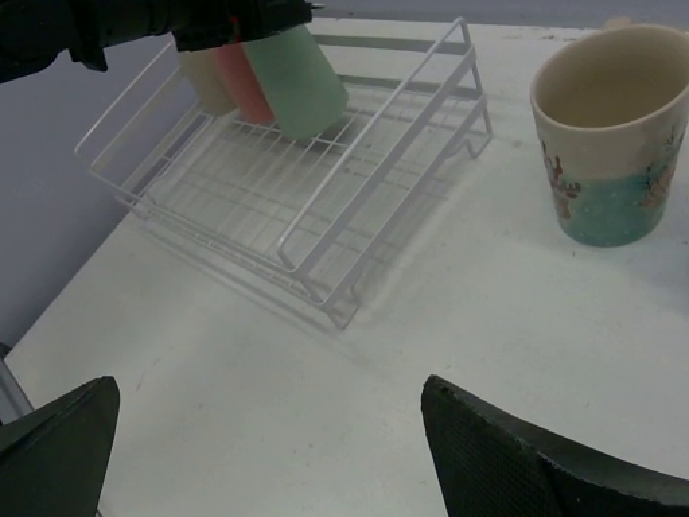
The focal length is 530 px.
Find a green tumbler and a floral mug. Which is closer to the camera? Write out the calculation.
Green tumbler: at (307, 96), depth ≈ 55.7 cm
Floral mug: at (612, 96), depth ≈ 37.1 cm
Depths: 37.1 < 55.7
Closer: floral mug
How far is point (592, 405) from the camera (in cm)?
36.7
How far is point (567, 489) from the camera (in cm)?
7.5
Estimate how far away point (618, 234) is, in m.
0.40
